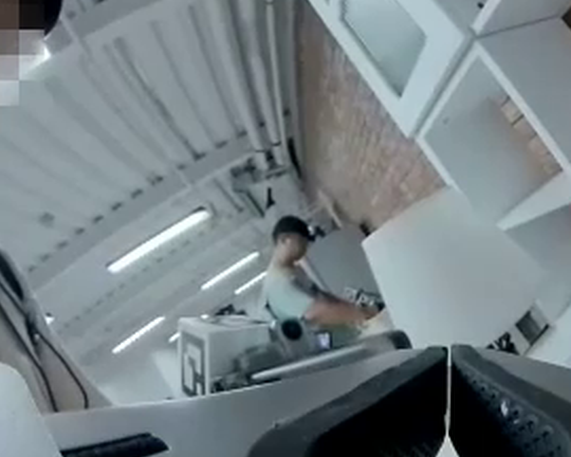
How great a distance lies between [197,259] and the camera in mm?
4627

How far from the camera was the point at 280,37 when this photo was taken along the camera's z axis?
1.871 meters

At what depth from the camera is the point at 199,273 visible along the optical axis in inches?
183.41

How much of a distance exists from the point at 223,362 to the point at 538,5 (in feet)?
1.791

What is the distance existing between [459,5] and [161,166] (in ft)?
10.670

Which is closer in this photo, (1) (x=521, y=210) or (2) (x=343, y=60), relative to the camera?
(1) (x=521, y=210)

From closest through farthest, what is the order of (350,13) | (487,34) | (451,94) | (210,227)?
(487,34), (451,94), (350,13), (210,227)

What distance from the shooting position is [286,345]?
26.5 cm

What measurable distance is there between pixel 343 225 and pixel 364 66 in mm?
2758

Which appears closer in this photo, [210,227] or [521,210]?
[521,210]

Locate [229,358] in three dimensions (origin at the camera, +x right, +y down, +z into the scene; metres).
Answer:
(-0.045, 0.093, 0.246)

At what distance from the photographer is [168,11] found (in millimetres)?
1620

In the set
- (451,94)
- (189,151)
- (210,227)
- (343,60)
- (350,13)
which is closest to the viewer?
(451,94)

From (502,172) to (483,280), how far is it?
14.97 inches

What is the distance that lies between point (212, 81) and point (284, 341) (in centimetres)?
262.2

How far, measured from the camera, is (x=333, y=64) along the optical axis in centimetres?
157.3

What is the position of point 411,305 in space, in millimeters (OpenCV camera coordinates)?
(131, 88, 333)

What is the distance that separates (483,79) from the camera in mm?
422

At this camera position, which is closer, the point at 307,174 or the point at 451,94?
the point at 451,94

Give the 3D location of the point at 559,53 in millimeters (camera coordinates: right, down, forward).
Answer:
(372, -263, 303)

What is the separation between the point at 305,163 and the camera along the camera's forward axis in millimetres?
3523

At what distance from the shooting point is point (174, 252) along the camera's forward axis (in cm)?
461.0

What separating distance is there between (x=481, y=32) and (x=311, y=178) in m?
3.376
